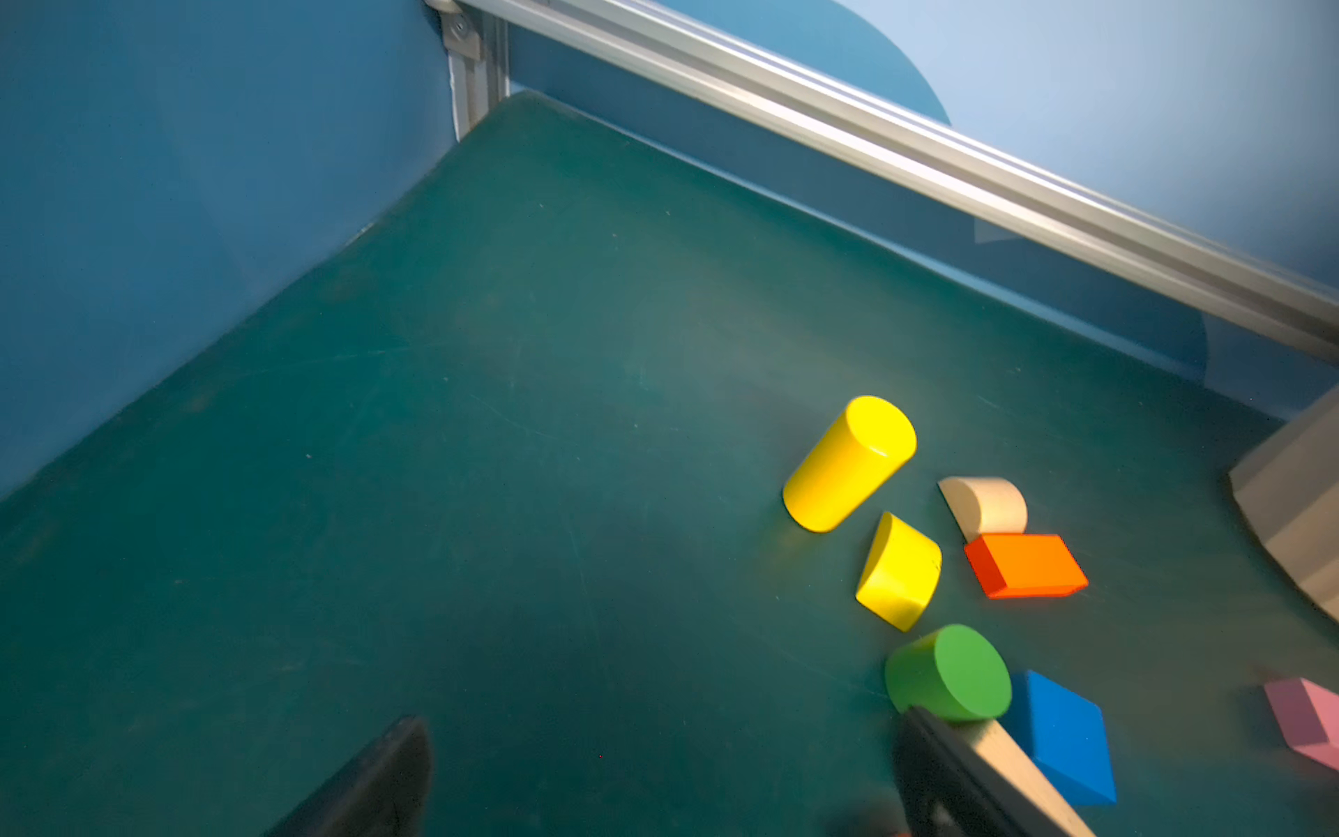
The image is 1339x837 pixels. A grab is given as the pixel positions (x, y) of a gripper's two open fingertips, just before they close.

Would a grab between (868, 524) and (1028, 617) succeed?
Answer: No

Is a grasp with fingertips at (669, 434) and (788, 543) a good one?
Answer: No

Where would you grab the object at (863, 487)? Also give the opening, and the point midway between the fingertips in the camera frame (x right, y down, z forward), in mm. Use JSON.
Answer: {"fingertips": [[795, 429], [889, 516]], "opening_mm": 52, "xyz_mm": [79, 7, 203]}

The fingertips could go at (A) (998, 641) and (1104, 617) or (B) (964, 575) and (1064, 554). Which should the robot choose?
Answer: B

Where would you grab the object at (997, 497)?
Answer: [[942, 459], [1075, 624]]

